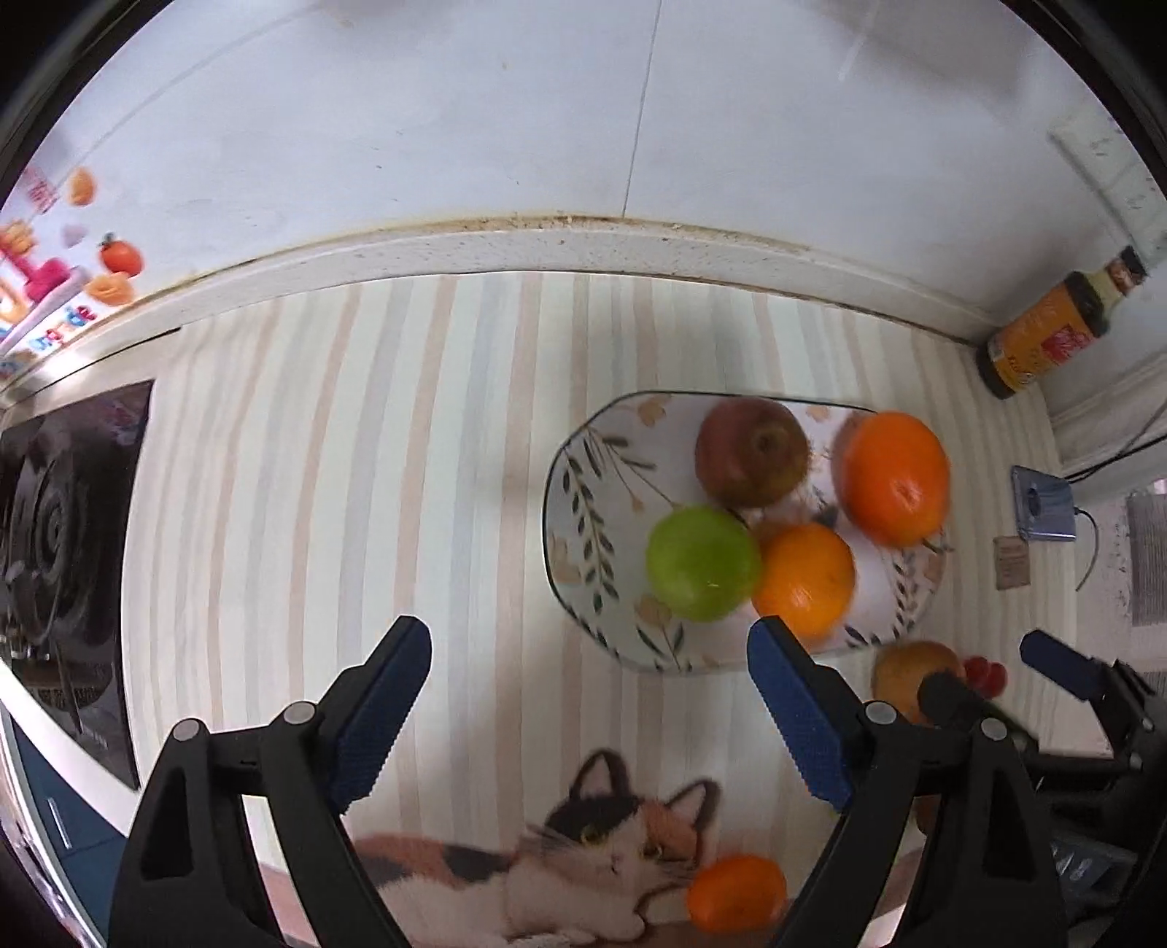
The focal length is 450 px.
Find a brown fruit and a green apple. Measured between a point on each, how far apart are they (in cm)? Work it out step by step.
Brown fruit: at (751, 459), depth ≈ 21.3 cm
Green apple: at (702, 558), depth ≈ 20.6 cm
Gap in the image plane ≈ 5.5 cm
Depth gap = 21.3 − 20.6 = 0.7 cm
Distance = √(gap in the image plane² + depth gap²) = √(5.5² + 0.7²) = 5.5 cm
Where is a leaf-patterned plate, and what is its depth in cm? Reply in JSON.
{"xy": [621, 472], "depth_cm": 26.0}
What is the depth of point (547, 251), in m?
0.284
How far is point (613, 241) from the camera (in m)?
0.274
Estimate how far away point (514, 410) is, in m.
0.277
